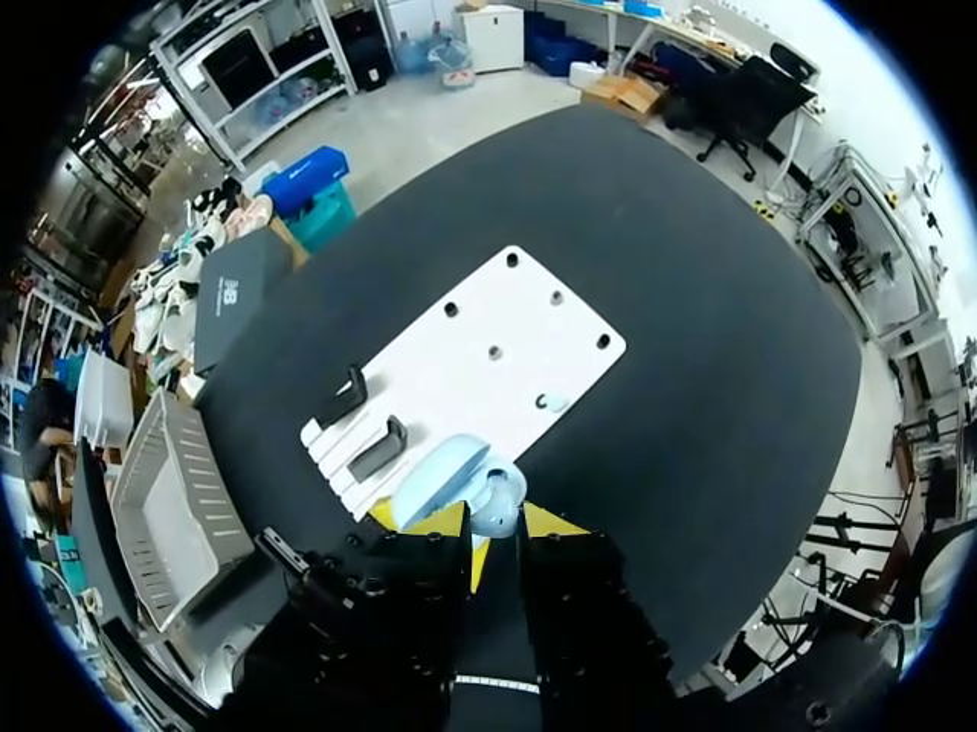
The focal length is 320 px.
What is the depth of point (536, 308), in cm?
29.7
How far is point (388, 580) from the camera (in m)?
0.070
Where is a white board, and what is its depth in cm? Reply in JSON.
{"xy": [510, 349], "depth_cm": 28.9}
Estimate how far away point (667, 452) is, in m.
0.267
